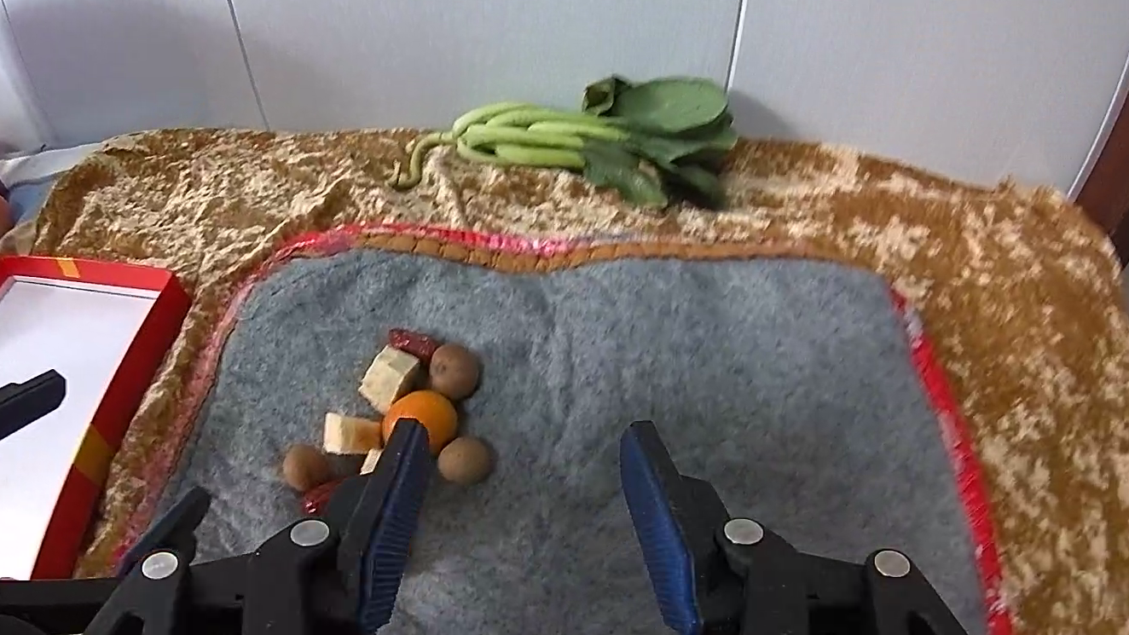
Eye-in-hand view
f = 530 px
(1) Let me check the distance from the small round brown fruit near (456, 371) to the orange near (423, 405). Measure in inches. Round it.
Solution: 1 inch.
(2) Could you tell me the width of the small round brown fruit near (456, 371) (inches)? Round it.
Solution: 1 inch.
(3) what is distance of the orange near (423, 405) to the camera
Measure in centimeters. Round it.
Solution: 23 centimeters.
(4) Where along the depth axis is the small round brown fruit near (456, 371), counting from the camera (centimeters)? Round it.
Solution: 24 centimeters.
